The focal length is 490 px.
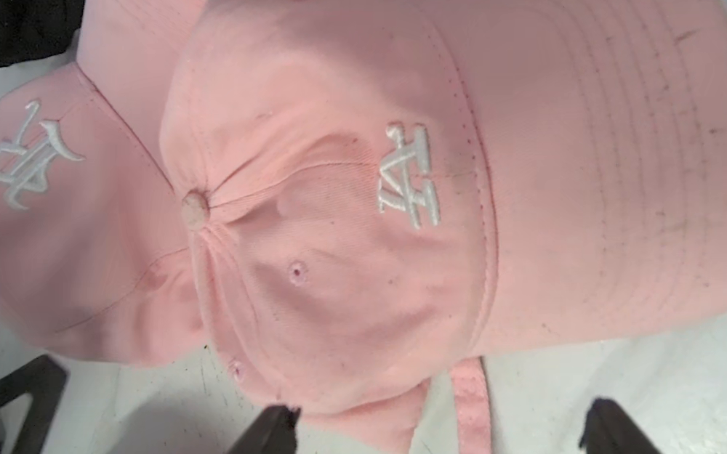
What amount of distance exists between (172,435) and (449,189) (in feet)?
0.975

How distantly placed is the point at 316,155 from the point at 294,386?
8.3 centimetres

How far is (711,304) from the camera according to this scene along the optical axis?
13.7cm

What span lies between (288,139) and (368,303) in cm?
6.1

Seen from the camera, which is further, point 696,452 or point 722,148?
point 696,452

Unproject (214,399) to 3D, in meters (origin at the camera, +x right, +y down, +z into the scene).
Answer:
(-0.087, 0.094, 0.331)

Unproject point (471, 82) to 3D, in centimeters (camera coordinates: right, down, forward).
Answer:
(3.2, -4.0, 13.7)

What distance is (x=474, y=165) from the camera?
138mm

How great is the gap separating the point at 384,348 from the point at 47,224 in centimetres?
20.2

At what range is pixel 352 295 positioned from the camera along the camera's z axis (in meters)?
0.180

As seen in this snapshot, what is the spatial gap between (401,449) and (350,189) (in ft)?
0.449

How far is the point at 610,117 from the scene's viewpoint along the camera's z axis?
123mm

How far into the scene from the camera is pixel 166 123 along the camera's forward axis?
0.215m

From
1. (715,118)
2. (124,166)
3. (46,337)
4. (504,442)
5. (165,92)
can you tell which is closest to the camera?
(715,118)

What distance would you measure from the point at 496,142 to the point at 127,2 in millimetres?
196

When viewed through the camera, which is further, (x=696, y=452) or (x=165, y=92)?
(x=165, y=92)

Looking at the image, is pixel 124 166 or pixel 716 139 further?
pixel 124 166

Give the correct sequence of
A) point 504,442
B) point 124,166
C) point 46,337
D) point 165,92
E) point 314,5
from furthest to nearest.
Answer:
point 46,337 → point 124,166 → point 165,92 → point 504,442 → point 314,5

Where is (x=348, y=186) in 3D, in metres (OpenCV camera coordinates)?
(-0.004, -0.014, 0.168)

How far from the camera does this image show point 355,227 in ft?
0.563

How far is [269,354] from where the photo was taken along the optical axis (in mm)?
205

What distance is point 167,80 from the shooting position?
0.807 feet

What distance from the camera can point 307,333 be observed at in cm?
19.2
